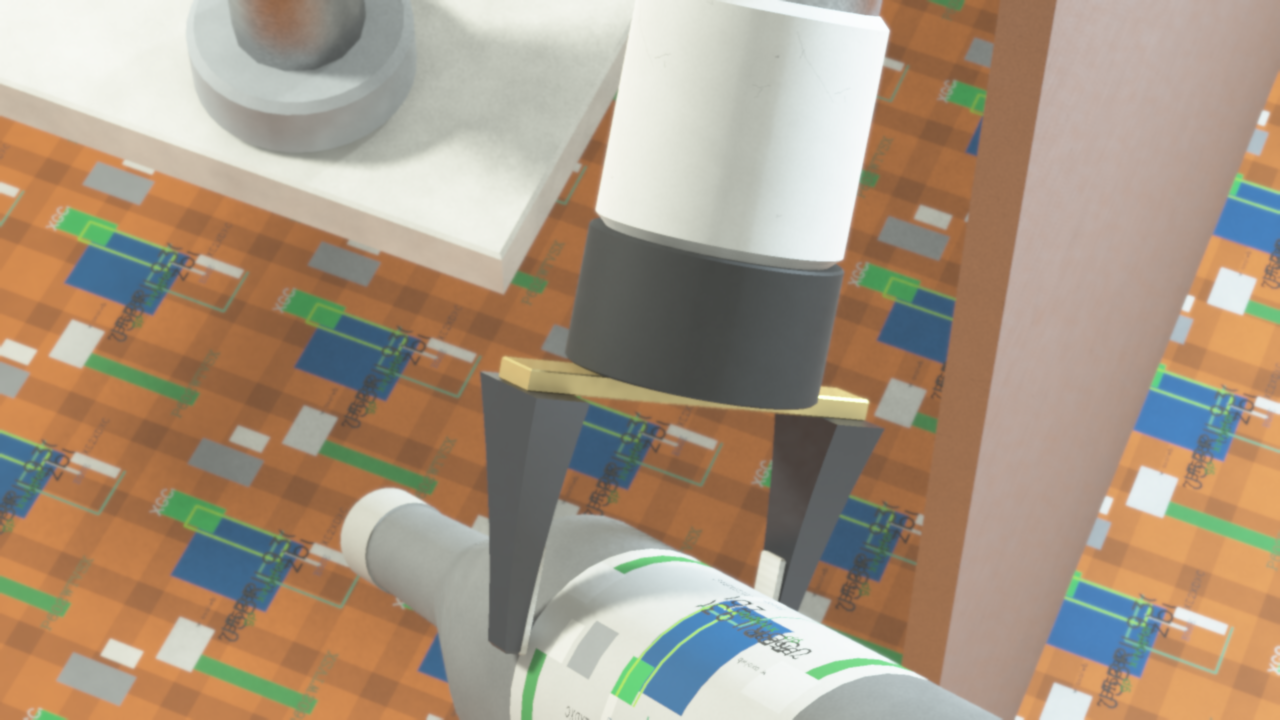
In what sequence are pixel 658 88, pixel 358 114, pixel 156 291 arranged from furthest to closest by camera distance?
pixel 156 291 → pixel 358 114 → pixel 658 88

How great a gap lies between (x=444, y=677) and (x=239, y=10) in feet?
2.494

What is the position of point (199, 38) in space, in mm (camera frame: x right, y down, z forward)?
(-198, -144, 1412)

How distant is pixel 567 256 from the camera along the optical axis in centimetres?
224.3

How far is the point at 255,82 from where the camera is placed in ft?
4.586

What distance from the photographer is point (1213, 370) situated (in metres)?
2.189

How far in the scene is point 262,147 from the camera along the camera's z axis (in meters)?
1.416

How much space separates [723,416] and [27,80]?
0.816 m

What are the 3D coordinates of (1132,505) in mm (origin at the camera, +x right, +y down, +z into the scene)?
(333, 98, 2127)

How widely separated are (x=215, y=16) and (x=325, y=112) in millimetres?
73

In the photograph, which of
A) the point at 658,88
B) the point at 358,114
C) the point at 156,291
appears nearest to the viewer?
the point at 658,88

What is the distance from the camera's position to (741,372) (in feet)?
2.671

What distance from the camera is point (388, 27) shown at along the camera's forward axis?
141.6cm

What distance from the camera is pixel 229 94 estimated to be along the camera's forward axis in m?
1.397

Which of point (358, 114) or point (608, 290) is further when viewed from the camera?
point (358, 114)

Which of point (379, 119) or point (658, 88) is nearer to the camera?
point (658, 88)

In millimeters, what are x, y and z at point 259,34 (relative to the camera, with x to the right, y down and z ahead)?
(-168, -144, 1386)

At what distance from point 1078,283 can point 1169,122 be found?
0.647ft

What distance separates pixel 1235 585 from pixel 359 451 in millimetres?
597

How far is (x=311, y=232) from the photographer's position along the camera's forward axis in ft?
7.395

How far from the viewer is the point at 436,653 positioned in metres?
2.061

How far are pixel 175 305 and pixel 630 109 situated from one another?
1.434 meters
